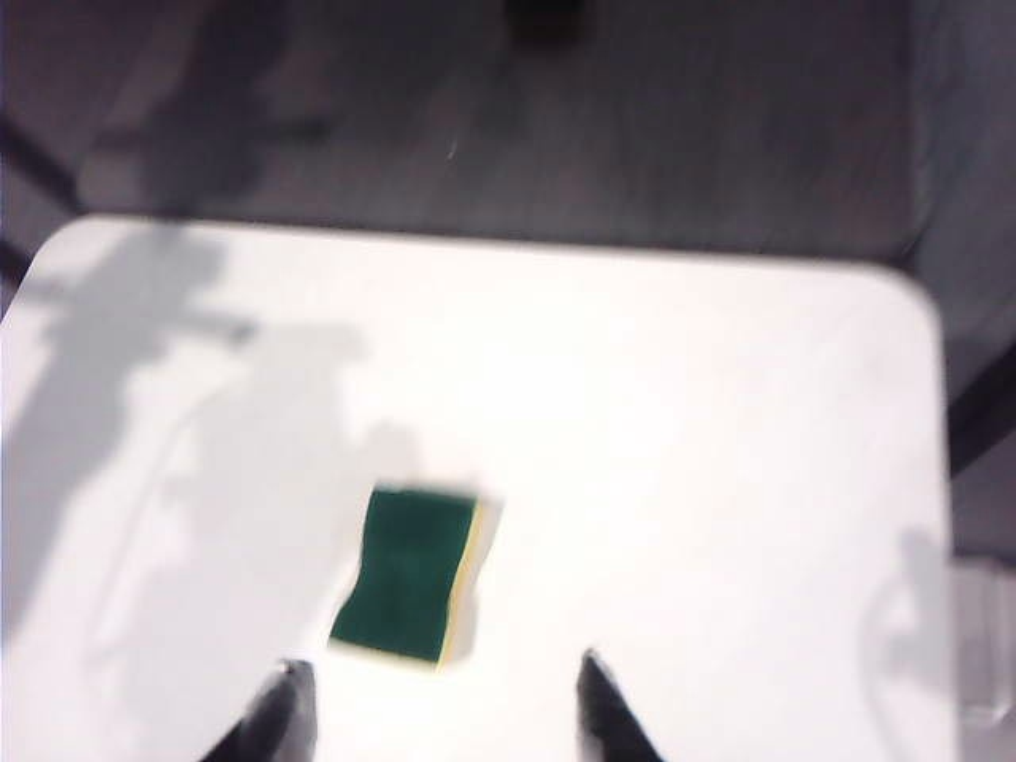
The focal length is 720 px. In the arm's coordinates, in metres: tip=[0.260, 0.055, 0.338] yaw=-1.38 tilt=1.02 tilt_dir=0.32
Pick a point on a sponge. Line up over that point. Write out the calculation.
Sponge: pixel (410, 575)
Spot straight below the gripper: (625, 720)
Offset right in the picture ≈ -0.126 m
Offset up in the picture ≈ 0.076 m
Picture right, in the arm's axes = (cos(yaw), sin(yaw)) = (cos(-1.38), sin(-1.38)) = (0.190, -0.982)
Picture up, in the arm's axes = (-sin(yaw), cos(yaw)) = (0.982, 0.190)
Move = offset right · picture right + offset up · picture up = -0.126 · (0.190, -0.982) + 0.076 · (0.982, 0.190) = (0.051, 0.138) m
Goal = tip + move = (0.260, 0.055) + (0.051, 0.138) = (0.311, 0.193) m
Distance to move = √(0.051² + 0.138²) = 0.147 m
Lined up already (within 0.02 m)? 0.147 ≥ 0.02, so no
